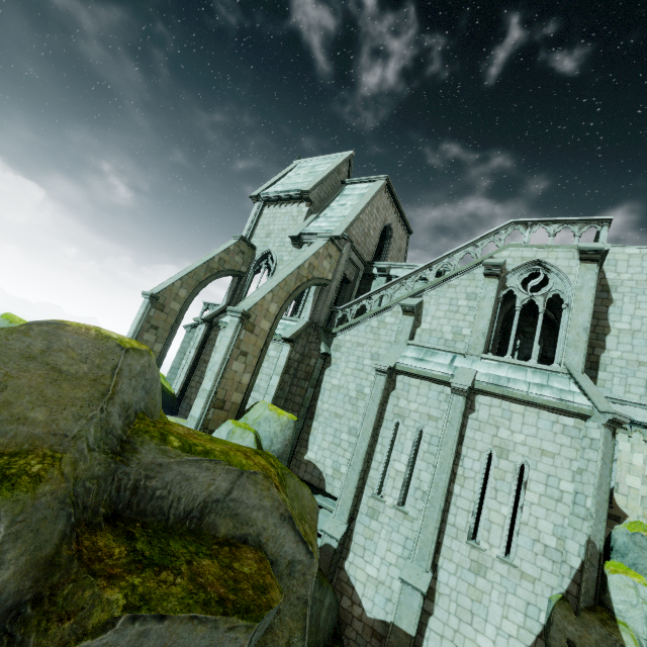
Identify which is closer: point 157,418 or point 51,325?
point 51,325

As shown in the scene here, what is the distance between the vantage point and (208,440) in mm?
7188

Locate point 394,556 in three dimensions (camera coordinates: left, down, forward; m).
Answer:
(-2.52, 8.23, 11.43)

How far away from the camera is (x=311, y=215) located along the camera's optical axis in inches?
830

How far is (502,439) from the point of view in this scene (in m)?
11.2

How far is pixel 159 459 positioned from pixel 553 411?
11.7 metres

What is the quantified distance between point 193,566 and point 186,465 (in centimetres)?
151

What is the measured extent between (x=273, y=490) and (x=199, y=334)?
1563cm

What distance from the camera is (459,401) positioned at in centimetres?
1178

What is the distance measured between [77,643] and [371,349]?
45.0 ft

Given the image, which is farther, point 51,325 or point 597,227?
point 597,227

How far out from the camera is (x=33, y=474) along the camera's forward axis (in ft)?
12.7

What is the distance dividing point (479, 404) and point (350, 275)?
10700 millimetres

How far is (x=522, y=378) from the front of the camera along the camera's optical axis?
11.7 metres

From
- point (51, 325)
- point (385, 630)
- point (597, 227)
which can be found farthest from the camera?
point (597, 227)

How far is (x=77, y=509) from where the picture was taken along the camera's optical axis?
4.41 metres

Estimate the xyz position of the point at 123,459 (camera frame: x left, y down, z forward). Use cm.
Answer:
(322, 219, 522)

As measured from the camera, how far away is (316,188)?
2122 centimetres

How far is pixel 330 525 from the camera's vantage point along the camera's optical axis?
12.2 meters

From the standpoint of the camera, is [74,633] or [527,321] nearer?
[74,633]

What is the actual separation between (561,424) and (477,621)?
21.5ft

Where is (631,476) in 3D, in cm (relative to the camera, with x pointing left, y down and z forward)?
(-1109, 552, 1166)

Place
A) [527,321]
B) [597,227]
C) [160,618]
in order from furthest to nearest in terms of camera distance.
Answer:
1. [527,321]
2. [597,227]
3. [160,618]
